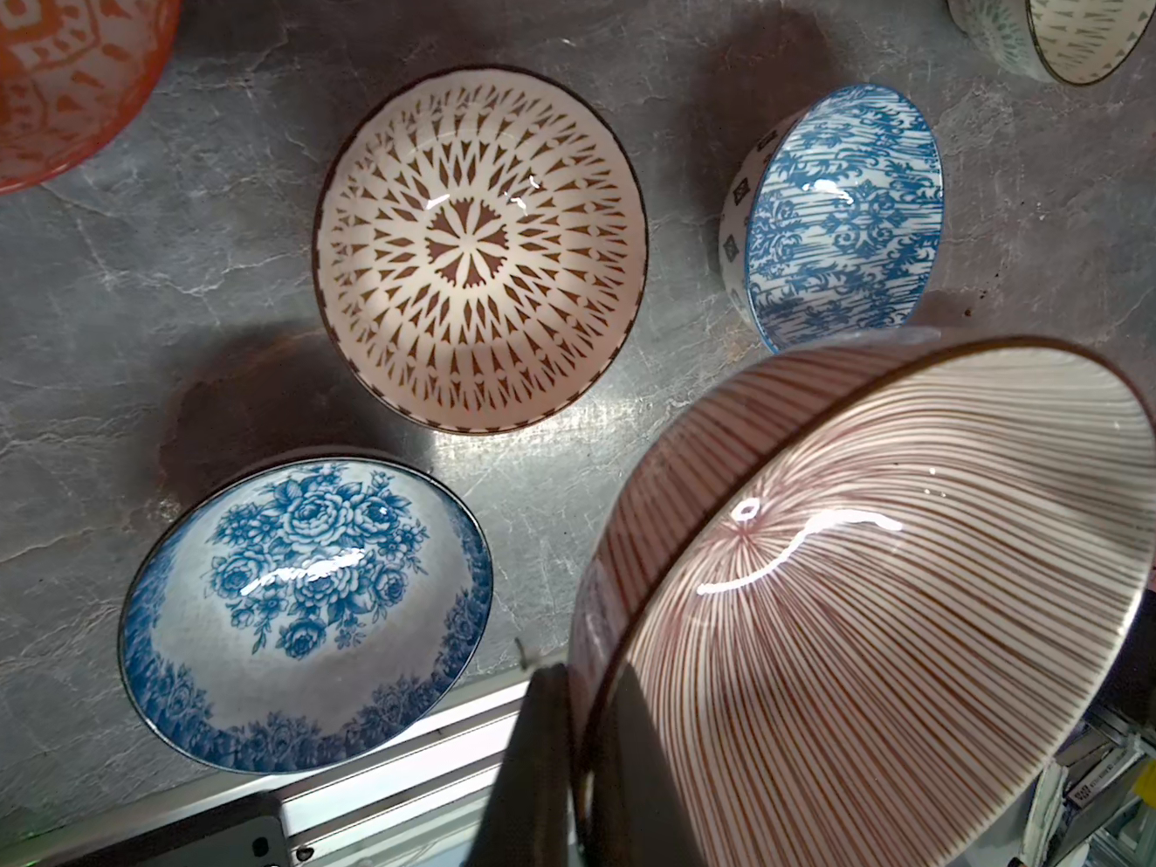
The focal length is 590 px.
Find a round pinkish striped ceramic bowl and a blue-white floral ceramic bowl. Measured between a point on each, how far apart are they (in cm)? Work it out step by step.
Round pinkish striped ceramic bowl: pixel (865, 579), depth ≈ 14.2 cm
Blue-white floral ceramic bowl: pixel (306, 608), depth ≈ 24.5 cm
Offset across the image ≈ 18.9 cm
Depth offset = 24.5 - 14.2 = 10.3 cm
Straight-line distance = √(offset across the image² + depth offset²) = √(18.9² + 10.3²) = 21.5 cm
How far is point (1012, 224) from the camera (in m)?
0.398
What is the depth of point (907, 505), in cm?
13.6
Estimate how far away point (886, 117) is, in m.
0.262
